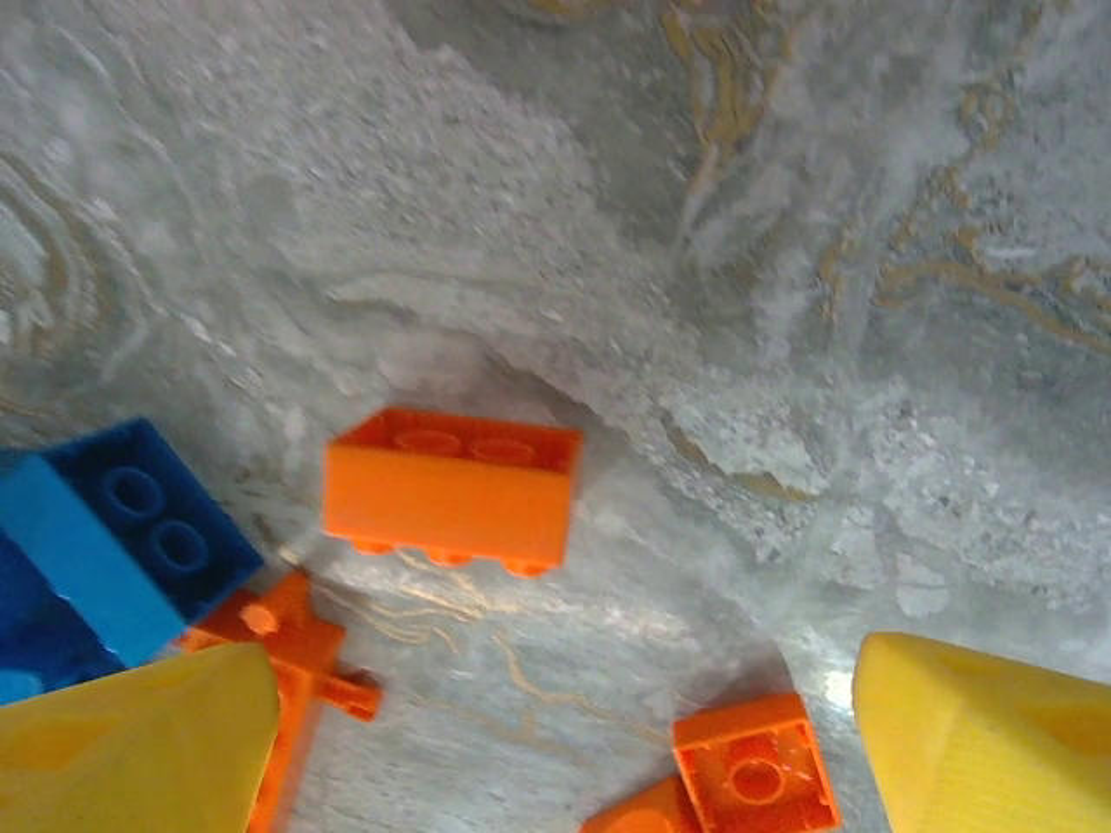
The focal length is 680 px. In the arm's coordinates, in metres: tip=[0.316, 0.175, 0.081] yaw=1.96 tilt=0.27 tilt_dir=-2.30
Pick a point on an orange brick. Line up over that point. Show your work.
Orange brick: pixel (452, 486)
Where the gripper would land: (598, 511)
Offset right in the image: about -0.026 m
Offset up in the image: about 0.016 m
Image right, in the arm's axes = (cos(yaw), sin(yaw)) = (cos(1.96), sin(1.96)) = (-0.379, 0.925)
Image up, in the arm's axes = (-sin(yaw), cos(yaw)) = (-0.925, -0.379)
Move = offset right * image right + offset up * image up = -0.026 * (-0.379, 0.925) + 0.016 * (-0.925, -0.379) = (-0.005, -0.030) m
New position = tip + move = (0.316, 0.175) + (-0.005, -0.030) = (0.311, 0.145) m
Length of the move = sqrt((-0.005)^2 + (-0.030)^2) = 0.030 m
Lined up before the move (within 0.02 m)? 0.030 >= 0.02, so no
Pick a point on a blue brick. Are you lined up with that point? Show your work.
Blue brick: pixel (122, 530)
Where the gripper would land: (598, 511)
Offset right in the image: about -0.103 m
Offset up in the image: about 0.001 m
Image right, in the arm's axes = (cos(yaw), sin(yaw)) = (cos(1.96), sin(1.96)) = (-0.379, 0.925)
Image up, in the arm's axes = (-sin(yaw), cos(yaw)) = (-0.925, -0.379)
Move = offset right * image right + offset up * image up = -0.103 * (-0.379, 0.925) + 0.001 * (-0.925, -0.379) = (0.038, -0.096) m
New position = tip + move = (0.316, 0.175) + (0.038, -0.096) = (0.354, 0.079) m
Length of the move = sqrt(0.038^2 + (-0.096)^2) = 0.103 m
Lined up (within 0.02 m)? 0.103 >= 0.02, so no
